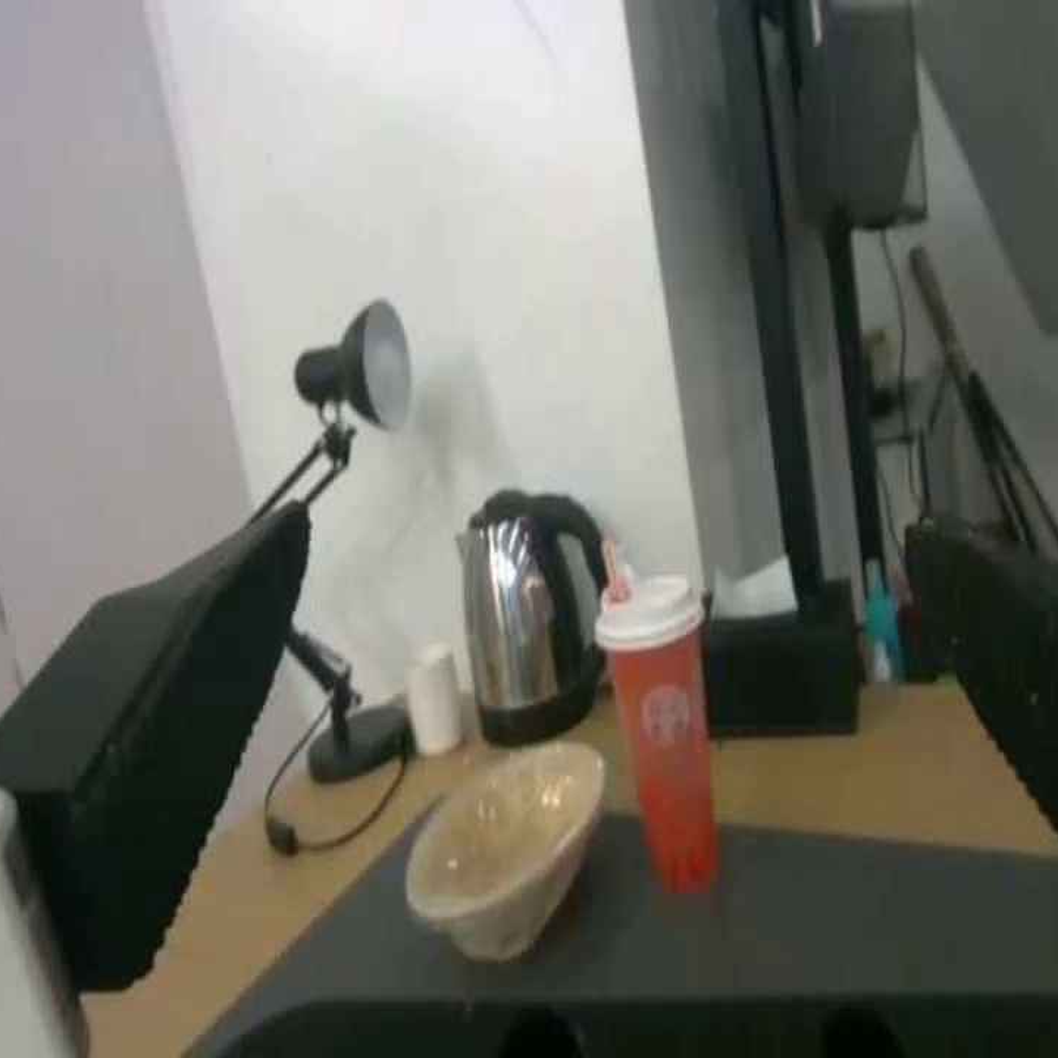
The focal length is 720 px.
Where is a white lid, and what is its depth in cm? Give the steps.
Pixel: (660, 614)
Endpoints: (596, 630), (696, 596)
Size in pixels = sqrt((696 - 596)^2 + (630 - 596)^2) = 106 px
Real size: about 8.2 cm
Depth = focal length * real size / size in pixels = 720 * 8.2 / 106 = 55.7 cm
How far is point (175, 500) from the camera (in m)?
1.223
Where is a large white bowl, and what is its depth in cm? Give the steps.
Pixel: (494, 861)
Endpoints: (447, 933), (571, 743)
Size in pixels = sqrt((571 - 447)^2 + (933 - 743)^2) = 227 px
Real size: about 20.5 cm
Depth = focal length * real size / size in pixels = 720 * 20.5 / 227 = 65.0 cm
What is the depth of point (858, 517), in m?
1.401
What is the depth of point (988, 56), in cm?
146.8
